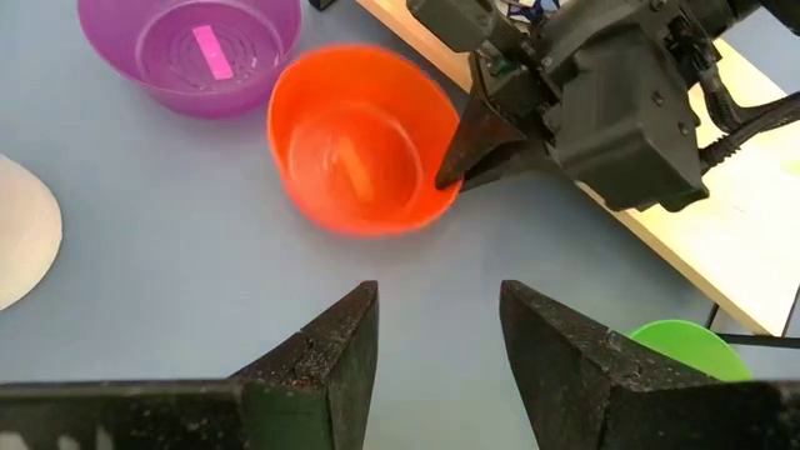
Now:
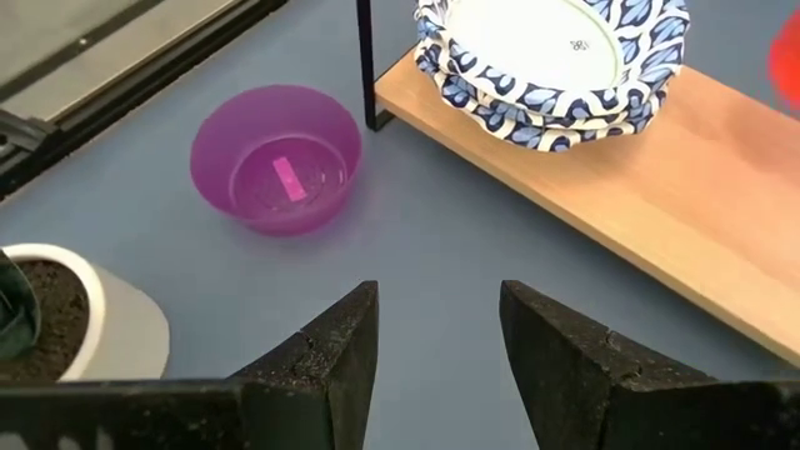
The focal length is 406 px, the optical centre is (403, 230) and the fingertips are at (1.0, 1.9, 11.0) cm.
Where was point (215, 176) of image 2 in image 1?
[117, 32]
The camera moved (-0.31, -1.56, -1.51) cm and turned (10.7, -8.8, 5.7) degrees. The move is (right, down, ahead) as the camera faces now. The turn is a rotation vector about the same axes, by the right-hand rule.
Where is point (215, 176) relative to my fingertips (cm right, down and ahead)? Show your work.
Same point in image 1: (117, 32)
Lens distortion: small, but the shift is too small to rely on once the turn is undone
Estimated depth ≈ 31.3 cm
Right of the camera = (x − centre x) × depth / focal length = (215 − 403) × 31.3 / 406 = -14.5 cm
Down from the camera = (y − centre y) × depth / focal length = (176 − 230) × 31.3 / 406 = -4.2 cm
From the fingertips = (right, down, depth) − fingertips = (-14.5, -4.2, 31.3) − (1.0, 1.9, 11.0) = (-15.5, -6.1, 20.3) cm
Between the fingers? no
